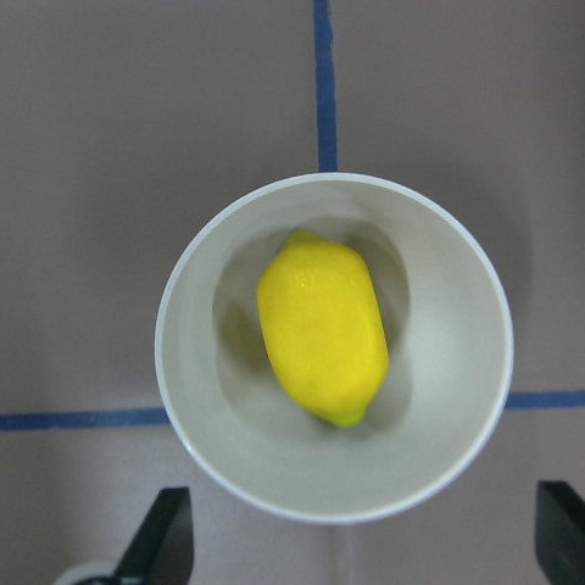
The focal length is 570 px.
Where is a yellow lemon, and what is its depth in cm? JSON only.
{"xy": [319, 316], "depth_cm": 27.2}
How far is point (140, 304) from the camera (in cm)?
33.1
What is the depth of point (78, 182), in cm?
32.6
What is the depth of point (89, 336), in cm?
33.4
